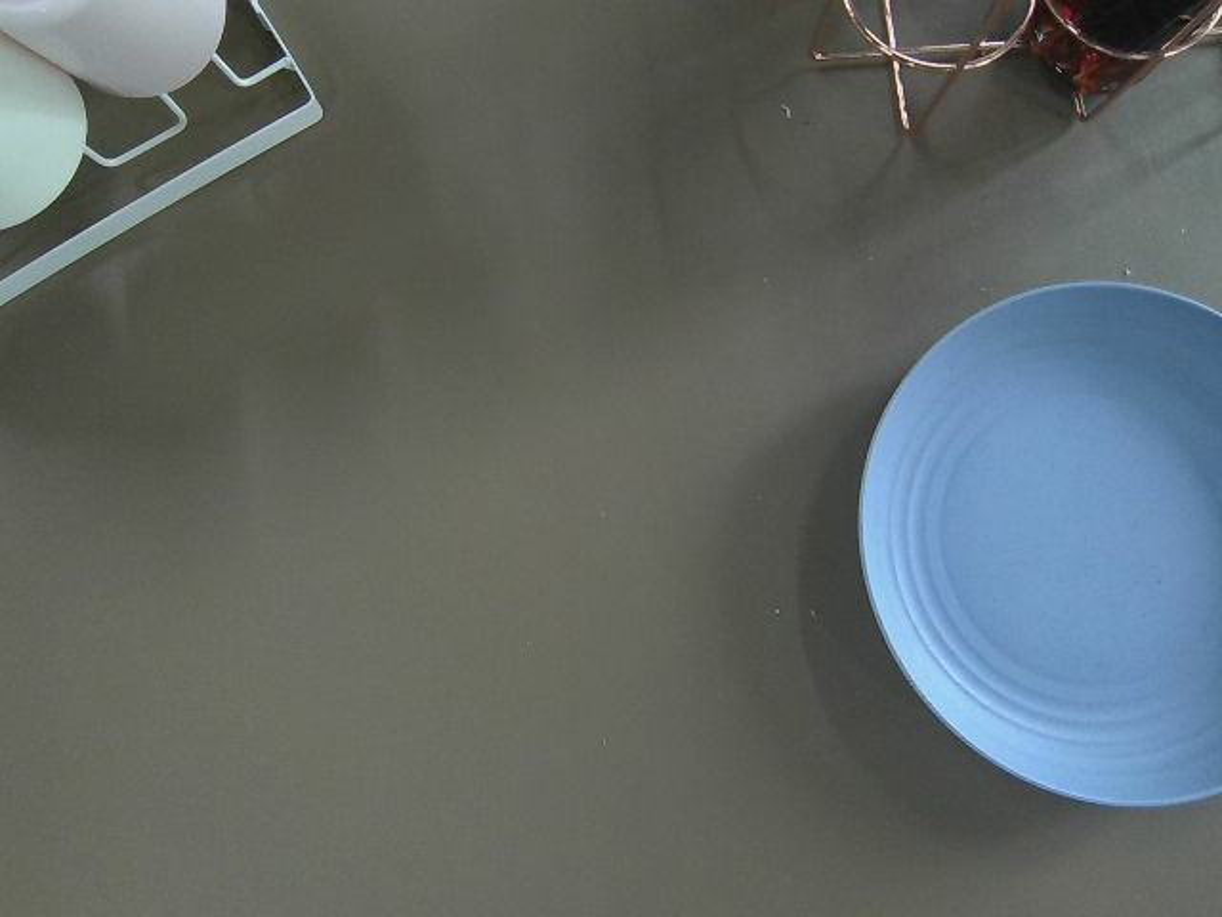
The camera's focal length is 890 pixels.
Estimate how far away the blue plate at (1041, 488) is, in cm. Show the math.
Actual span ≈ 21.4 cm
Edge pixels: (1040, 289), (1040, 784)
Span in the image = 784 - 289 = 495 px
Depth = focal length × actual span / span in the image = 890 × 21.4 / 495 = 38.5 cm
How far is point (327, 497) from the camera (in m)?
0.403
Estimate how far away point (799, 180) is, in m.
0.430
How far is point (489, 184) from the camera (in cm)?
42.6
